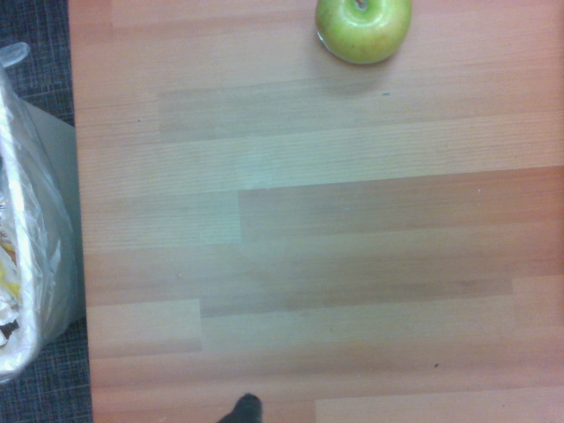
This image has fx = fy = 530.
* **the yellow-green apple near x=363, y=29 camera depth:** 39.5 cm
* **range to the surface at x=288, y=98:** 43.5 cm
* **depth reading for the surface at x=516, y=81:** 43.3 cm
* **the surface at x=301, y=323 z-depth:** 43.1 cm
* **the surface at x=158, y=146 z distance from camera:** 43.6 cm
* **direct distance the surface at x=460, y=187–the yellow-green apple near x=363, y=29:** 14.6 cm
